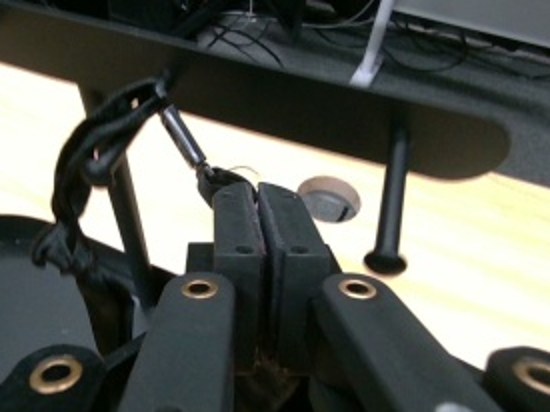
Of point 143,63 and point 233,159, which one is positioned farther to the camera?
point 233,159

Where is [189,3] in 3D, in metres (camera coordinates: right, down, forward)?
(-0.330, -0.774, 1.622)

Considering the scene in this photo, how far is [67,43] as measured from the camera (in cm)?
12.2

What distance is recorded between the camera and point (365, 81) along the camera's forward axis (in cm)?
157.1

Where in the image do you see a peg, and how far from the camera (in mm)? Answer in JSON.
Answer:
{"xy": [397, 195], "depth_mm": 104}

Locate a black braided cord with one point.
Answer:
(79, 167)

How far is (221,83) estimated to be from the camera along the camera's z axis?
0.119 m

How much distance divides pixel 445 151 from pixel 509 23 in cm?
153.1

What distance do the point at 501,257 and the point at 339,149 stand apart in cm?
25.0

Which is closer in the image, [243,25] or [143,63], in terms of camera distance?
[143,63]

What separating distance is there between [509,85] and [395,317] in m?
1.859

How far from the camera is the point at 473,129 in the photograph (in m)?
0.112

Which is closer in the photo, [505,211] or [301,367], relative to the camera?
[301,367]

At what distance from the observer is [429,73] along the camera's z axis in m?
1.681

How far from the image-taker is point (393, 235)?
8.5cm

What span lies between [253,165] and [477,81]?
156.2 centimetres

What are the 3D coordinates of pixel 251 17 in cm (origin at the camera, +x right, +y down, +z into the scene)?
(-10.5, -79.3, 182.1)

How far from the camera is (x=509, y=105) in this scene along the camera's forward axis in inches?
62.65

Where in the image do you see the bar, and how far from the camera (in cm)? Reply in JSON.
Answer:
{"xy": [275, 97], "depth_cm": 11.8}

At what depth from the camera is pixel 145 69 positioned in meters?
0.122
